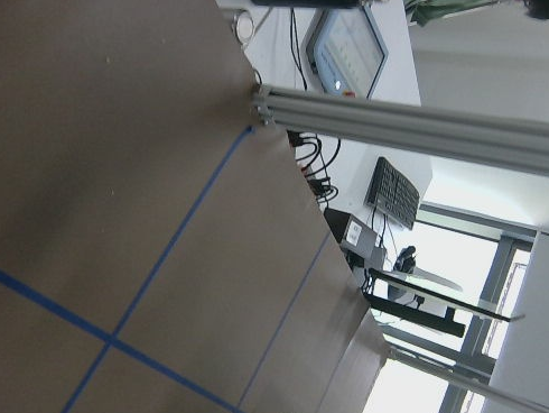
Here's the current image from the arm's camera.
1. Which is closer to the camera if you compare the spot at pixel column 292, row 387 and the spot at pixel column 74, row 129?
The spot at pixel column 74, row 129
2. Which is closer to the camera if you compare the spot at pixel column 323, row 16 and the spot at pixel column 166, row 99?
The spot at pixel column 166, row 99
3. Which is closer to the camera if you compare the spot at pixel column 58, row 18 and the spot at pixel column 194, row 89?
The spot at pixel column 58, row 18
4. If you stretched a string from the spot at pixel column 292, row 387 straight to the spot at pixel column 74, row 129, how long would it be (inches)?
Roughly 31.0 inches
5. Guess how far the spot at pixel column 9, row 249 is from the lens. [inches]
Roughly 18.7 inches
6. dist the spot at pixel column 194, row 89 to the spot at pixel column 9, row 249 (inches)?
Roughly 11.0 inches
